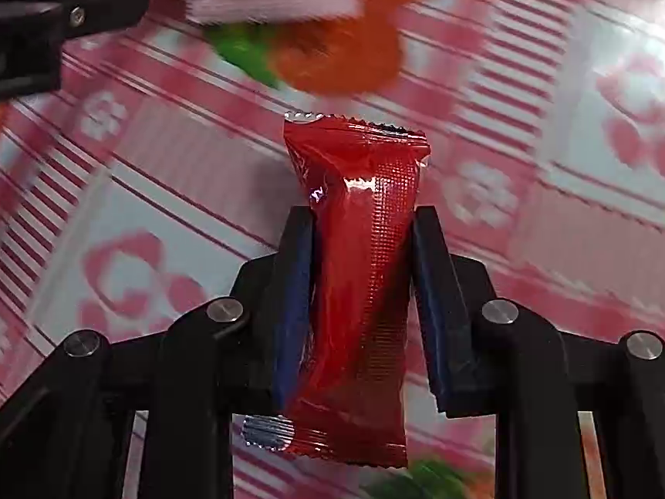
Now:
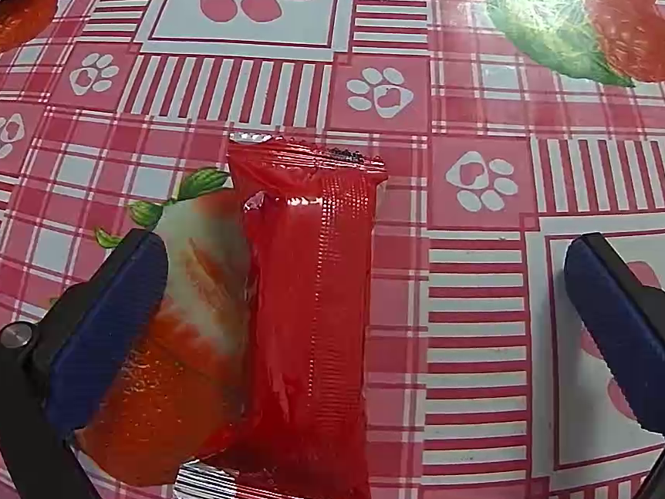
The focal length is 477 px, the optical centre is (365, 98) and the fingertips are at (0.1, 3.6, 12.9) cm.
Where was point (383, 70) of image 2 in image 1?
out of view
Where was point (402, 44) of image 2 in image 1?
out of view
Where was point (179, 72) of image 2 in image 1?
[586, 224]
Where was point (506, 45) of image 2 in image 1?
out of view
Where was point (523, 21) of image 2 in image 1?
out of view
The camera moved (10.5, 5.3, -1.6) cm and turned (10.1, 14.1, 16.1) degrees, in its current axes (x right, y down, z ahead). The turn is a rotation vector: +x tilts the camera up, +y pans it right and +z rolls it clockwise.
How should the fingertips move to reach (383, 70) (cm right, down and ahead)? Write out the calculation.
Same point in image 1: out of view, so can't triangulate
Estimated depth ≈ 14.8 cm
Right of the camera = (x - centre x) * depth / focal length = (383 - 365) * 14.8 / 477 = 0.6 cm
Down from the camera = (y - centre y) * depth / focal length = (70 - 98) * 14.8 / 477 = -0.9 cm
From the fingertips = (right, down, depth) - fingertips = (0.6, -0.9, 14.8) - (0.1, 3.6, 12.9) = (0.5, -4.5, 1.9) cm
Is that point where the fingertips would close? no
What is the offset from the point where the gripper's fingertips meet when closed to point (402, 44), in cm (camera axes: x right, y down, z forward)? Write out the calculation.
Same point in image 1: out of view, so can't triangulate
Estimated depth ≈ 15.4 cm
Right of the camera = (x - centre x) * depth / focal length = (402 - 365) * 15.4 / 477 = 1.2 cm
Down from the camera = (y - centre y) * depth / focal length = (44 - 98) * 15.4 / 477 = -1.7 cm
From the fingertips = (right, down, depth) - fingertips = (1.2, -1.7, 15.4) - (0.1, 3.6, 12.9) = (1.1, -5.3, 2.5) cm
Is that point where the fingertips would close? no
